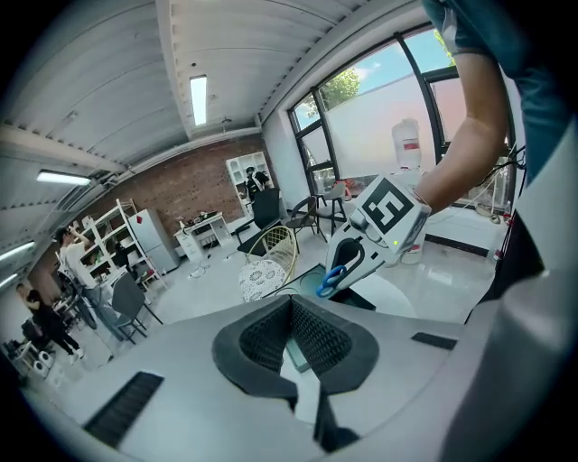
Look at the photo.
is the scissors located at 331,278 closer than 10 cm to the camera no
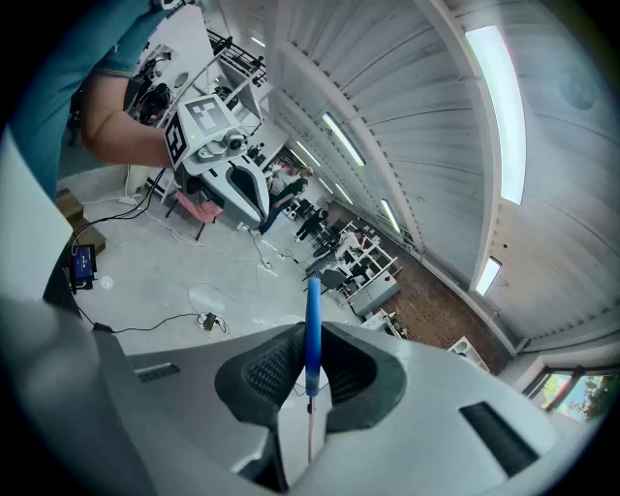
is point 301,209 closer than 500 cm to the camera no
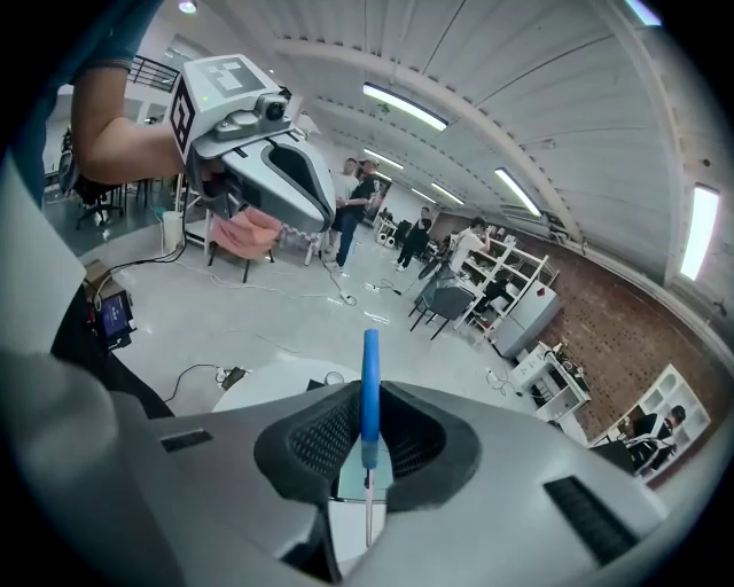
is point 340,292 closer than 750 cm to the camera yes
